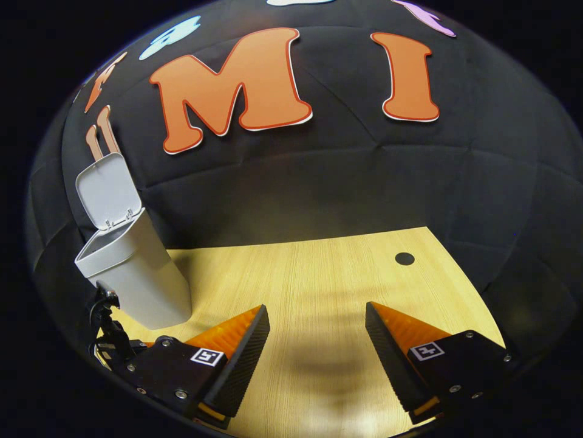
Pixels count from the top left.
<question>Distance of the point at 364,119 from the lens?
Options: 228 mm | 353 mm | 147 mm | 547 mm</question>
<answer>353 mm</answer>
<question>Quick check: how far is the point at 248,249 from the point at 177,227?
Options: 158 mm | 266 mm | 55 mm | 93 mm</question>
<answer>266 mm</answer>
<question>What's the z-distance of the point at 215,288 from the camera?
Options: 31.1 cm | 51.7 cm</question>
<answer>51.7 cm</answer>
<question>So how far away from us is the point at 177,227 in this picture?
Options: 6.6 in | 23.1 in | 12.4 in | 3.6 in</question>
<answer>23.1 in</answer>
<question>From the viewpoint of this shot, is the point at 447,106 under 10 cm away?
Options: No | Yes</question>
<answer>No</answer>
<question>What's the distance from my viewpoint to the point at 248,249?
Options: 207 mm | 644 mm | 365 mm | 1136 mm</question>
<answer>644 mm</answer>
